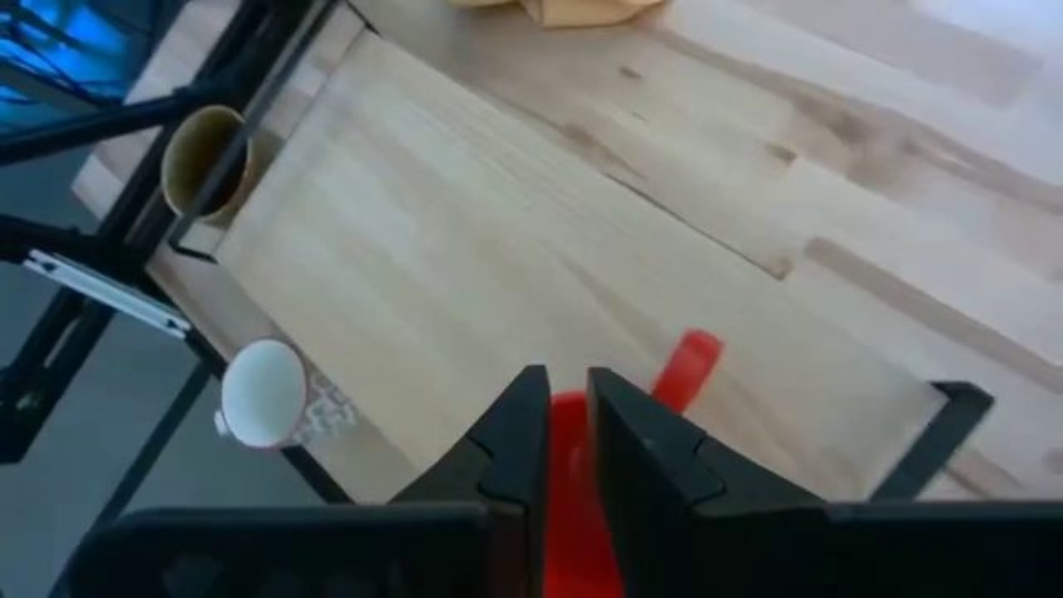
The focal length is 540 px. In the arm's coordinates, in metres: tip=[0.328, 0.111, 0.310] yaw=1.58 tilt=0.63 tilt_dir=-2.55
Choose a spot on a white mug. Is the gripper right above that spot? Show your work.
White mug: pixel (286, 406)
Where the gripper would land: (704, 384)
Offset right in the image ≈ -0.285 m
Offset up in the image ≈ -0.017 m
Image right, in the arm's axes = (cos(yaw), sin(yaw)) = (cos(1.58), sin(1.58)) = (-0.009, 1.000)
Image up, in the arm's axes = (-sin(yaw), cos(yaw)) = (-1.000, -0.009)
Move = offset right * image right + offset up * image up = -0.285 * (-0.009, 1.000) + (-0.017) * (-1.000, -0.009) = (0.020, -0.285) m
New position = tip + move = (0.328, 0.111) + (0.020, -0.285) = (0.348, -0.174) m
Length of the move = sqrt(0.020^2 + (-0.285)^2) = 0.286 m
Lined up (within 0.02 m)? 0.286 >= 0.02, so no
